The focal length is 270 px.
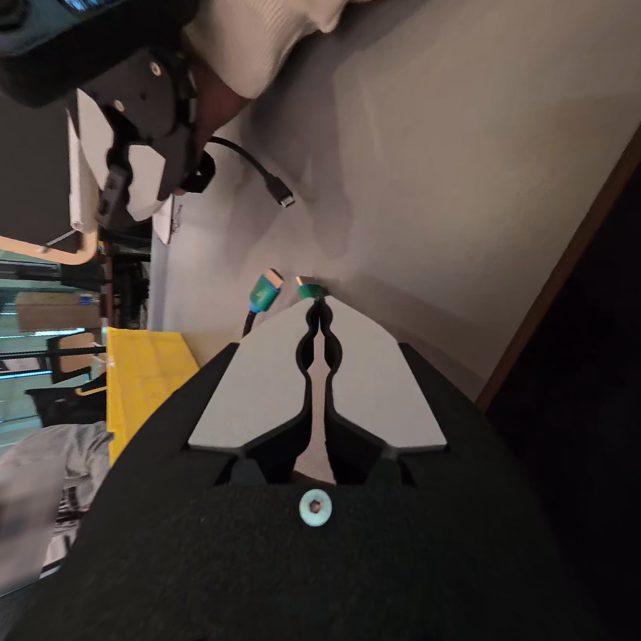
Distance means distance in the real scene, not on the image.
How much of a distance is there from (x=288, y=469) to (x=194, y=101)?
0.915 ft

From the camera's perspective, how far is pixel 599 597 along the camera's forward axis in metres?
0.090

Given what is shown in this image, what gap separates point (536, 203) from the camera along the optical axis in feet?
0.325

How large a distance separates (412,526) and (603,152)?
123 mm

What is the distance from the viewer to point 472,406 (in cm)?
7.2

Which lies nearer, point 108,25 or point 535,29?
point 535,29

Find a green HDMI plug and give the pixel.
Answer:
(309, 290)

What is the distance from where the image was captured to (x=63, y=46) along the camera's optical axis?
0.367ft

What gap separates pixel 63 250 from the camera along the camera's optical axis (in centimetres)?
43.3

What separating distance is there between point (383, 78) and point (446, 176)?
0.074m

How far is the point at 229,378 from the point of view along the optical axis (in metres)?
0.081

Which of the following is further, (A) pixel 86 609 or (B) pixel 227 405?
(B) pixel 227 405

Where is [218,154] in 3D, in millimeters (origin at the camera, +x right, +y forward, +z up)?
(-123, 326, 201)

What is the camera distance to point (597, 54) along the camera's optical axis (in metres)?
0.086

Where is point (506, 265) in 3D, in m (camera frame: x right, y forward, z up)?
(0.074, 0.107, 0.022)

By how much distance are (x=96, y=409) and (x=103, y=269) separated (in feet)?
4.424

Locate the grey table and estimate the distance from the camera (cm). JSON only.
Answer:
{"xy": [433, 173], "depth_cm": 12.7}

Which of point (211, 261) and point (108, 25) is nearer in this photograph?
point (108, 25)

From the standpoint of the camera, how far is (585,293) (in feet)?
0.298
